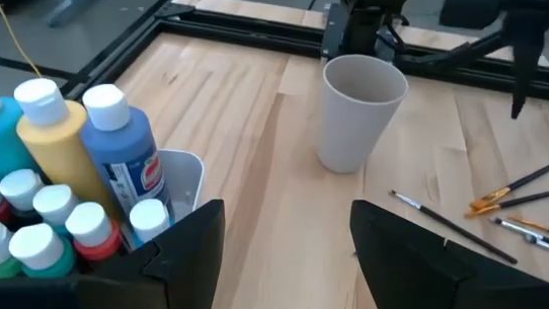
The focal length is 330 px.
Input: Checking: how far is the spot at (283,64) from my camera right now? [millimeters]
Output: 562 millimeters.
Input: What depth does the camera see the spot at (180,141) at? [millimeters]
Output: 423 millimeters.
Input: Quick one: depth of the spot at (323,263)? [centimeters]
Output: 32.7 centimeters.
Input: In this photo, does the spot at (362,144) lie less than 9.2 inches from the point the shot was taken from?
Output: Nope.
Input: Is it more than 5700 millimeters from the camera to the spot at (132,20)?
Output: Nope.
